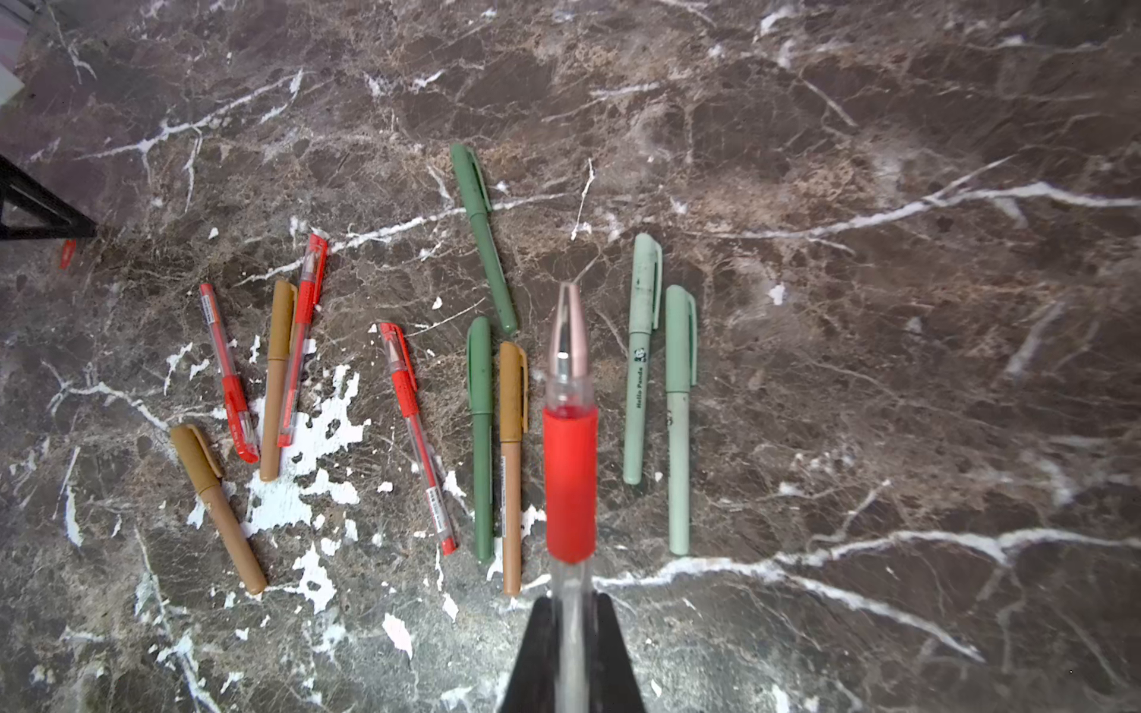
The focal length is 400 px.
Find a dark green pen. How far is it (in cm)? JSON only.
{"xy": [469, 176], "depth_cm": 27.9}
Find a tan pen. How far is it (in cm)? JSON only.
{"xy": [199, 464], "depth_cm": 29.1}
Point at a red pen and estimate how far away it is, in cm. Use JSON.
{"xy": [243, 434], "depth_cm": 28.7}
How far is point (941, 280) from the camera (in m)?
0.212
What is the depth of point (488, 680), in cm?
22.9
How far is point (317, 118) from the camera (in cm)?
33.9
